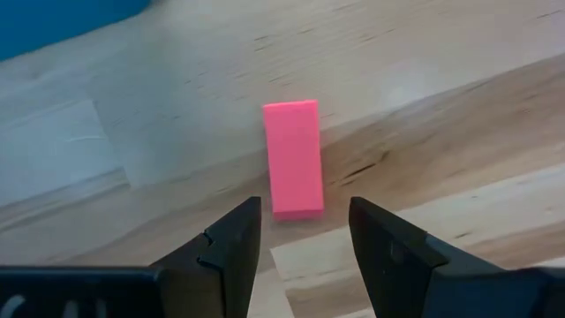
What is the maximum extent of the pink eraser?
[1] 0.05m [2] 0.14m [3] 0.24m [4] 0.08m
1
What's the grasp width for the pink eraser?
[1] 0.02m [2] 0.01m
1
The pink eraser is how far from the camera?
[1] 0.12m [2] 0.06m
1
